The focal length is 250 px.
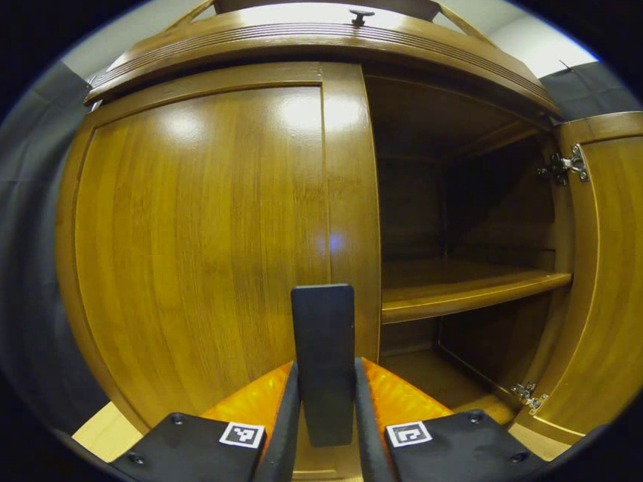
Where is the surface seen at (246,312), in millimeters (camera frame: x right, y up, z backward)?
(-48, -51, -143)

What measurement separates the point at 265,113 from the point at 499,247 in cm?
38.7

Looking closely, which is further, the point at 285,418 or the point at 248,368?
the point at 248,368

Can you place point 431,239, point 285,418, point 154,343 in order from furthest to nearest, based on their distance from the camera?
point 431,239 > point 154,343 > point 285,418

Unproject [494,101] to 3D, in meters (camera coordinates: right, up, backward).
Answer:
(0.175, 0.167, -0.159)

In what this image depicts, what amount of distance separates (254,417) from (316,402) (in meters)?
0.053

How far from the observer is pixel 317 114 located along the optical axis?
14.3 centimetres

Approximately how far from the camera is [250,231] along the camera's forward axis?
0.468ft

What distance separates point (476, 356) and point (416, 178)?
1.455 feet

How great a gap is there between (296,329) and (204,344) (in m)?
0.079

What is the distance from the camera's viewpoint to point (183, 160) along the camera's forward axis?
0.446 feet

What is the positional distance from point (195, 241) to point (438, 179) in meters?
0.509

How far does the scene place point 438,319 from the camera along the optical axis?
20.05 inches

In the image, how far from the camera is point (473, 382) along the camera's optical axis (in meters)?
0.332

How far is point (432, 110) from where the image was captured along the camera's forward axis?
0.220m

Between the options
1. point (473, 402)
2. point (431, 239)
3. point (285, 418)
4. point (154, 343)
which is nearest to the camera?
point (285, 418)

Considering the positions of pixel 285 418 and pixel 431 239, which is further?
pixel 431 239

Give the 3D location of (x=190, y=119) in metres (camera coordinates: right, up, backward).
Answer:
(-0.093, 0.100, -0.133)

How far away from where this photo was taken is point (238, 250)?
142 millimetres

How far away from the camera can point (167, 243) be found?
0.137 m

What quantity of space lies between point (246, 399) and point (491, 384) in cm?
45.2

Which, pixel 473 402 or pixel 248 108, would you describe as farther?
pixel 473 402

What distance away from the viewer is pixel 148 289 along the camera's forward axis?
0.444ft
